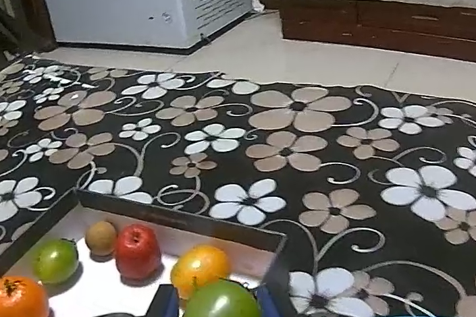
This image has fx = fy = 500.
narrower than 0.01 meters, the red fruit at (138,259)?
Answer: no
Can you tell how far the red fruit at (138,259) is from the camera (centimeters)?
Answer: about 32.3 centimeters
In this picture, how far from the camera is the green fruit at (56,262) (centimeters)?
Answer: about 33.0 centimeters
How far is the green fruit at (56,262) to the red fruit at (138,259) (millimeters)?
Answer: about 60 millimeters
